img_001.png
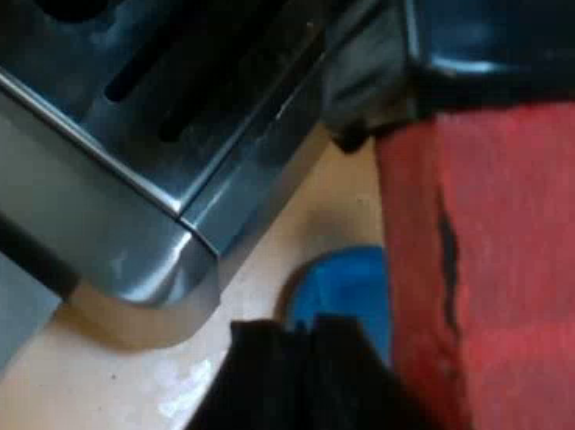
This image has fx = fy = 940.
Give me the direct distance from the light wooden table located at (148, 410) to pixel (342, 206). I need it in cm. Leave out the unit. 9
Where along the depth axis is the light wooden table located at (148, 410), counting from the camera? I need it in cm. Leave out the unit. 27
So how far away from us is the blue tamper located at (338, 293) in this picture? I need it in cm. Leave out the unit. 27
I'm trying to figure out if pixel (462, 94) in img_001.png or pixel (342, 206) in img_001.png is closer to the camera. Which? pixel (462, 94) in img_001.png
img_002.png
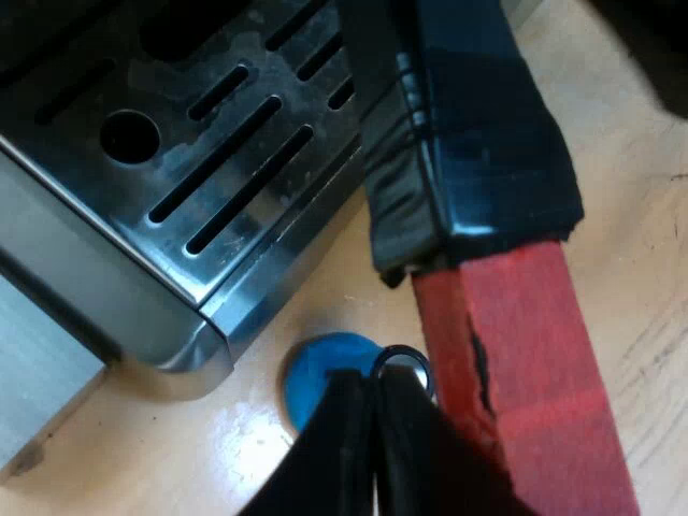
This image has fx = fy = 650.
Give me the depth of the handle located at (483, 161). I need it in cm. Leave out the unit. 9
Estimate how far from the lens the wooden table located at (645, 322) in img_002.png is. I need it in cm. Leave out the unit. 35
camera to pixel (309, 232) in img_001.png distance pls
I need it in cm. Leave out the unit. 29
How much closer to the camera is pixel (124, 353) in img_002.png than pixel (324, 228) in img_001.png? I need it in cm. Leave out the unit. 8
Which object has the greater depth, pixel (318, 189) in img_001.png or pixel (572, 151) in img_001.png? pixel (318, 189) in img_001.png
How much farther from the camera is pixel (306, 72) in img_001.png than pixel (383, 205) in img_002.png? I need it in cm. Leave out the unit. 14
